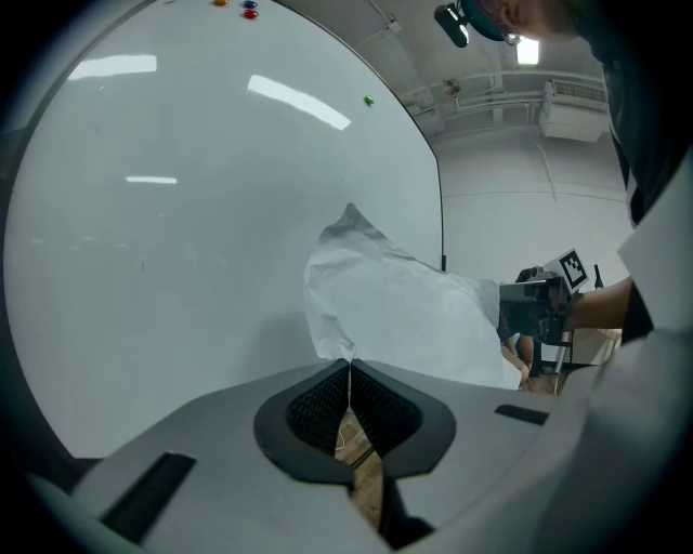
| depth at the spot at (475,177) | 162.2 centimetres |
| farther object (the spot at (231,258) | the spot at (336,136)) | the spot at (336,136) |
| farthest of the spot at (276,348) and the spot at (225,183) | the spot at (276,348) |
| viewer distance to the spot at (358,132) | 27.1 centimetres |
